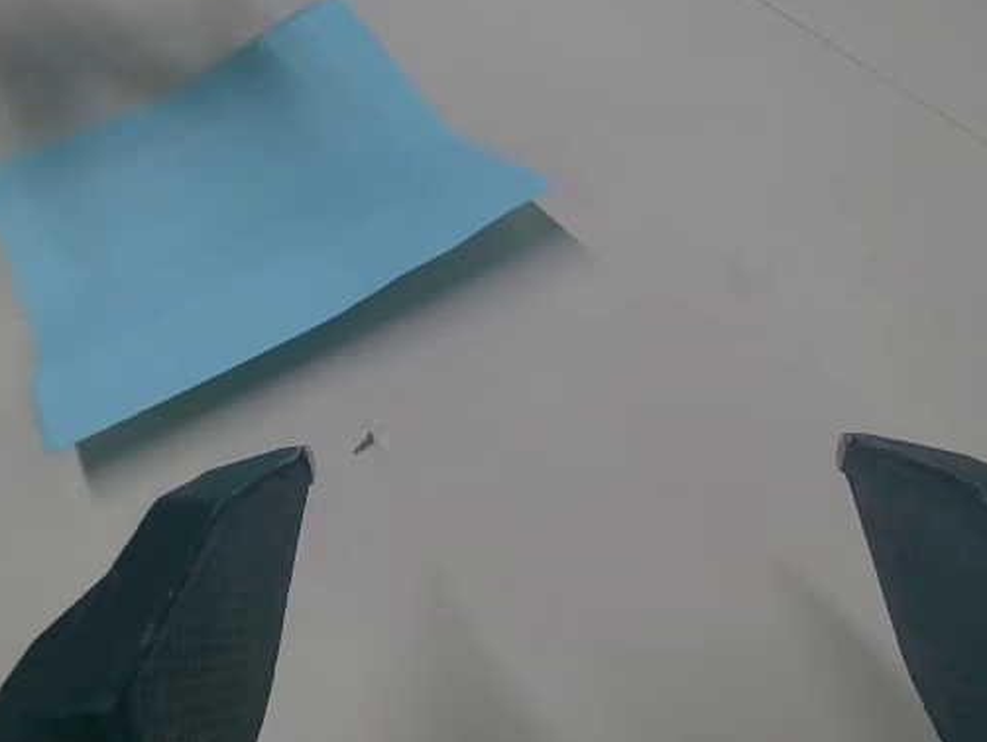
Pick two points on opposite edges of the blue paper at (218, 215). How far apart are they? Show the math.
True size ≈ 13.7 cm
Edges: (29, 312), (428, 108)
Size in the image = √((428 − 29)² + (312 − 108)²) = 448 px
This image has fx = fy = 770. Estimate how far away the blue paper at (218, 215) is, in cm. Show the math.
Distance from the camera = focal length × true size ÷ size in the image = 770 × 13.7 ÷ 448 = 23.5 cm
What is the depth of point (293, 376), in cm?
19.8
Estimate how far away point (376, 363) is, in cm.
20.0
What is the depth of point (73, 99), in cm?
27.2
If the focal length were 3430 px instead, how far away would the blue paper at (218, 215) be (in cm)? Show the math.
Distance from the camera = focal length × true size ÷ size in the image = 3430 × 13.7 ÷ 448 = 104.9 cm
